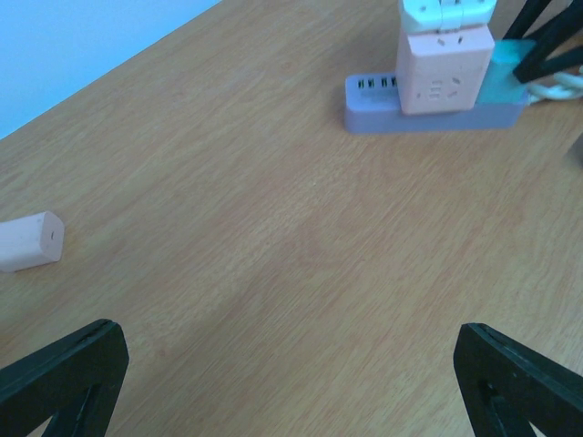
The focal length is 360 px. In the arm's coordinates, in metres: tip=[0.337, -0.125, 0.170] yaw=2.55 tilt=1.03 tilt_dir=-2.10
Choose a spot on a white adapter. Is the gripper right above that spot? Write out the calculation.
White adapter: pixel (422, 15)
Where the gripper would land: (315, 403)
Gap right in the picture: about 0.088 m
Gap up in the picture: about 0.238 m
Picture right, in the arm's axes = (cos(yaw), sin(yaw)) = (cos(2.55), sin(2.55)) = (-0.830, 0.558)
Picture up, in the arm's axes = (-sin(yaw), cos(yaw)) = (-0.558, -0.830)
Move = gap right * picture right + gap up * picture up = 0.088 * (-0.830, 0.558) + 0.238 * (-0.558, -0.830) = (-0.206, -0.148) m
Goal = tip + move = (0.337, -0.125) + (-0.206, -0.148) = (0.131, -0.273) m
Distance to move = sqrt((-0.206)^2 + (-0.148)^2) = 0.254 m
Lined up (within 0.02 m)? 0.254 >= 0.02, so no
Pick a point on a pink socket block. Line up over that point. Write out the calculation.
Pink socket block: pixel (442, 67)
Where the gripper would land: (315, 403)
Gap right in the picture: about 0.104 m
Gap up in the picture: about 0.216 m
Picture right, in the arm's axes = (cos(yaw), sin(yaw)) = (cos(2.55), sin(2.55)) = (-0.830, 0.558)
Picture up, in the arm's axes = (-sin(yaw), cos(yaw)) = (-0.558, -0.830)
Move = gap right * picture right + gap up * picture up = 0.104 * (-0.830, 0.558) + 0.216 * (-0.558, -0.830) = (-0.207, -0.121) m
Goal = tip + move = (0.337, -0.125) + (-0.207, -0.121) = (0.130, -0.246) m
Distance to move = sqrt((-0.207)^2 + (-0.121)^2) = 0.240 m
Lined up before the move (within 0.02 m)? 0.240 >= 0.02, so no
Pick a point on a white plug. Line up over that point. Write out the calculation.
White plug: pixel (31, 240)
Where the gripper would land: (315, 403)
Gap right in the picture: about -0.225 m
Gap up in the picture: about 0.112 m
Picture right, in the arm's axes = (cos(yaw), sin(yaw)) = (cos(2.55), sin(2.55)) = (-0.830, 0.558)
Picture up, in the arm's axes = (-sin(yaw), cos(yaw)) = (-0.558, -0.830)
Move = gap right * picture right + gap up * picture up = -0.225 * (-0.830, 0.558) + 0.112 * (-0.558, -0.830) = (0.124, -0.219) m
Goal = tip + move = (0.337, -0.125) + (0.124, -0.219) = (0.461, -0.344) m
Distance to move = sqrt(0.124^2 + (-0.219)^2) = 0.252 m
Lined up before the move (within 0.02 m)? 0.252 >= 0.02, so no
